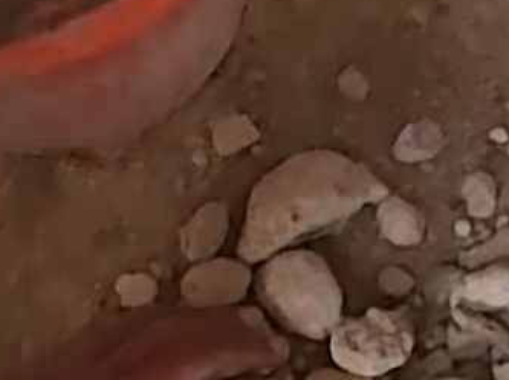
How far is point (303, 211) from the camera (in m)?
0.48
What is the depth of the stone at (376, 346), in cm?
45.7
